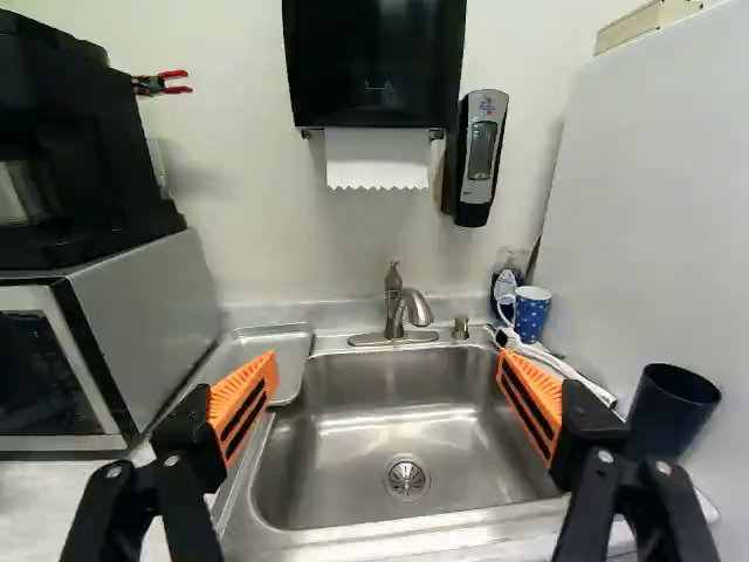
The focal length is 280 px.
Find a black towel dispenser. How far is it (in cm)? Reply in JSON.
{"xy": [370, 63], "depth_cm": 44.8}
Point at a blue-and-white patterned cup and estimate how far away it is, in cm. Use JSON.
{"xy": [531, 301], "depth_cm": 71.0}
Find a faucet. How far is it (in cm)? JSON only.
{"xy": [423, 319], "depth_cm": 54.0}
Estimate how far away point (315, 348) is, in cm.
77.0
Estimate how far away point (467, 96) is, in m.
0.595
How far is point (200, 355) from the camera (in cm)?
67.7
